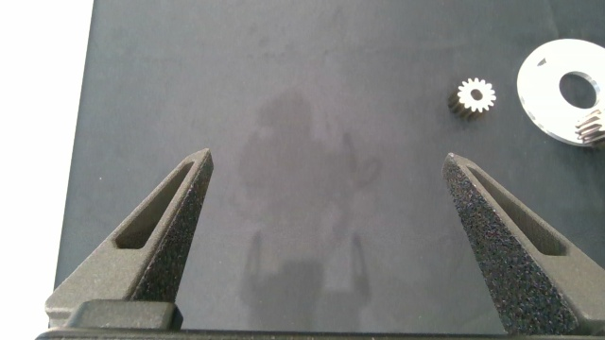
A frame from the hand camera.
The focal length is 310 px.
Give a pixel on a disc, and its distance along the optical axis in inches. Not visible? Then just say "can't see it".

(548, 89), 14.4 inches

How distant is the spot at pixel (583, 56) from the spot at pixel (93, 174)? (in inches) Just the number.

23.6

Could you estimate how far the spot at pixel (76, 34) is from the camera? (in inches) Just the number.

14.9

